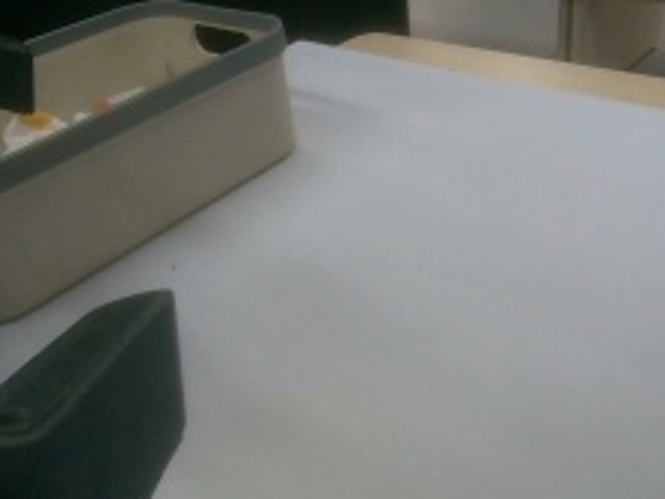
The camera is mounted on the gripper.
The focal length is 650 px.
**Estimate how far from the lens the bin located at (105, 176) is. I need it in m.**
0.375 m.

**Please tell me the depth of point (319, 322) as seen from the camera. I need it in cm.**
32.2 cm.

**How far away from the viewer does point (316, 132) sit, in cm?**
49.8 cm.

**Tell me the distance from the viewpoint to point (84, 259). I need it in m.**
0.384 m.

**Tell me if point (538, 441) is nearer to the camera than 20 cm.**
No.

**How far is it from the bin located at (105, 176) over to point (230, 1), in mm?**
924 mm.

